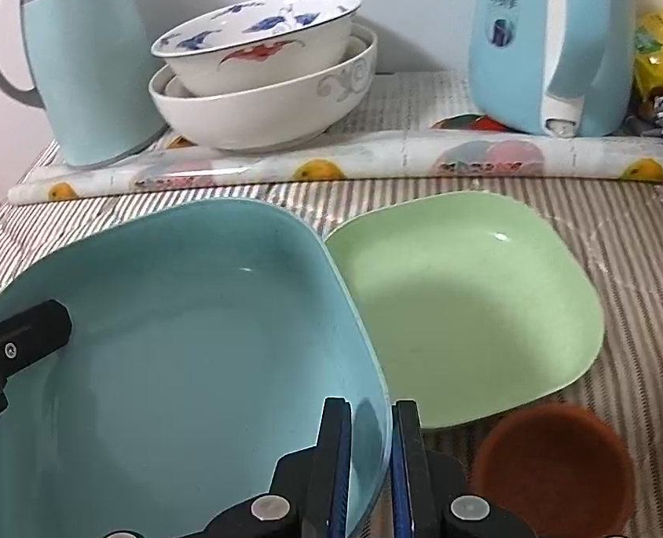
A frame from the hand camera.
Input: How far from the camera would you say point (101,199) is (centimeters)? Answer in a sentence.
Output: The depth at point (101,199) is 39.8 cm.
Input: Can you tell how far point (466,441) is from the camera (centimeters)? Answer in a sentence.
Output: From where the picture was taken, point (466,441) is about 21.4 cm away.
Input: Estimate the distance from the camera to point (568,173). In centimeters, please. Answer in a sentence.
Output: In camera coordinates, point (568,173) has a depth of 31.6 cm.
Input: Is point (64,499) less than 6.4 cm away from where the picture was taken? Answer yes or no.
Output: no
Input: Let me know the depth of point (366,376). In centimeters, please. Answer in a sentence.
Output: From the lens, point (366,376) is about 12.2 cm away.
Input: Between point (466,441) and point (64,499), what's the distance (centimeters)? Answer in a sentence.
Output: The segment joining point (466,441) and point (64,499) has a length of 17.6 cm.
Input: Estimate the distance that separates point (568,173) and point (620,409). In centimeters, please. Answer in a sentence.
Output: The estimated distance from point (620,409) to point (568,173) is 18.0 cm.
